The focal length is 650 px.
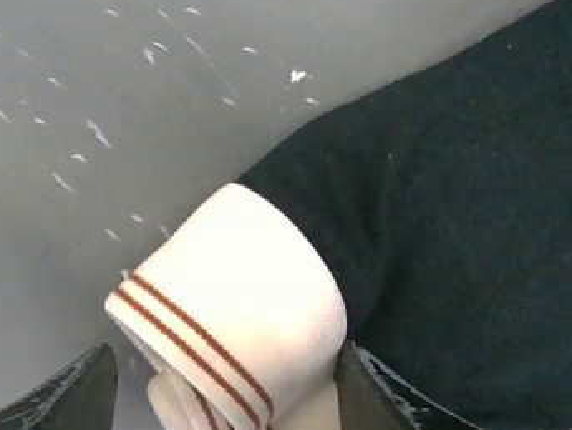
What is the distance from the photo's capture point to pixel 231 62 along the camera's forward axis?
5.10 inches

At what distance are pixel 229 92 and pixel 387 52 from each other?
0.03 metres

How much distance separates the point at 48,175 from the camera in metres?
0.13

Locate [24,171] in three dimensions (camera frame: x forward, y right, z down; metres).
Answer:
(0.130, -0.053, -0.009)

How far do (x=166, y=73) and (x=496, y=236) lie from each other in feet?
0.24

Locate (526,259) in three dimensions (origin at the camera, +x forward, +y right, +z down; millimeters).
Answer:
(137, 49, 9)

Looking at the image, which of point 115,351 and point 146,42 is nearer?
point 146,42

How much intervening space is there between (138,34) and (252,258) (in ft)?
0.16

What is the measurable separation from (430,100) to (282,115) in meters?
0.03

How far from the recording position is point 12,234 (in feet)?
0.44

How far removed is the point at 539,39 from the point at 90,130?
9.0 centimetres

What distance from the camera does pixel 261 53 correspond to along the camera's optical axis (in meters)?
0.13

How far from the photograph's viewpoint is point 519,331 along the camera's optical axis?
0.14 metres

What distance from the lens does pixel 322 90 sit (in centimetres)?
13.5

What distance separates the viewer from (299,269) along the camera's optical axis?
0.13m

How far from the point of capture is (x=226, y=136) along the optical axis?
0.443 feet

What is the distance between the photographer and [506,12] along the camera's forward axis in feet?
0.45

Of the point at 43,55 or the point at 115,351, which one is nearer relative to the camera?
the point at 43,55

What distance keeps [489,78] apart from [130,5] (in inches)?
2.78

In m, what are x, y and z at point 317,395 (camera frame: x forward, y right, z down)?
(0.141, 0.007, 0.040)

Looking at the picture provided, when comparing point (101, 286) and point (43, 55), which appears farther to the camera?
point (101, 286)
